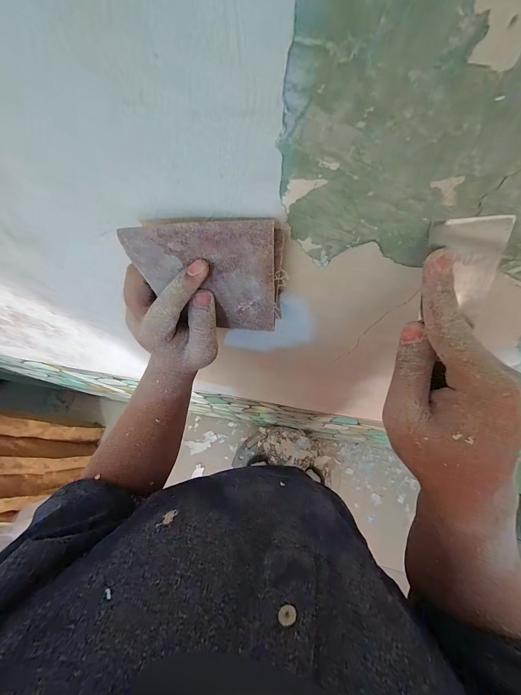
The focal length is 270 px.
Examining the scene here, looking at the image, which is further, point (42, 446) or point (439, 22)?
point (42, 446)

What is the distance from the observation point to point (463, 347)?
15.4 centimetres

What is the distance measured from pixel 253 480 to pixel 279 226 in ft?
1.230

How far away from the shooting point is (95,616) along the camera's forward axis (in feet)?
0.561

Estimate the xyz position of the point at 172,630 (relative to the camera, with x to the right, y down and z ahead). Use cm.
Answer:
(-5.3, 17.0, 16.5)

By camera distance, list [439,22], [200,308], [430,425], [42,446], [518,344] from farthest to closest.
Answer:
[42,446], [518,344], [200,308], [430,425], [439,22]

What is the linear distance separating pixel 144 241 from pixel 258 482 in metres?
0.365

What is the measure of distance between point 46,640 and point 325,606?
171 millimetres

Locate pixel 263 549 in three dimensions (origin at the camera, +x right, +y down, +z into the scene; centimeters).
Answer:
(0.2, 16.7, 22.8)

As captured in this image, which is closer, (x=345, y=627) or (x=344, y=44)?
(x=344, y=44)

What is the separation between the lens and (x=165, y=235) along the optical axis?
0.569 feet

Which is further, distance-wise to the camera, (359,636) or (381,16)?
(359,636)

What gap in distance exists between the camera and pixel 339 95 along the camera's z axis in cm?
10.8

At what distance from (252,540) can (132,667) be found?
10.9cm

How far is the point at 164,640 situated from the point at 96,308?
0.372 m

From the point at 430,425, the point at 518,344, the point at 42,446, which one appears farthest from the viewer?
the point at 42,446

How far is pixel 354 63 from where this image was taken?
98mm

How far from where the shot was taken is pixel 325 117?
0.116 m

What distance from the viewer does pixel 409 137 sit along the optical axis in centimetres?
11.7

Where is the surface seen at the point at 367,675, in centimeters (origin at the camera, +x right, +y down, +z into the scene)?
(6.2, 18.9, 15.9)

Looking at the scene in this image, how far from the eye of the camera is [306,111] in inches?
4.52

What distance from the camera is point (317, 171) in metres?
0.139

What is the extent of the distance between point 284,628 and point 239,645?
2.8 centimetres
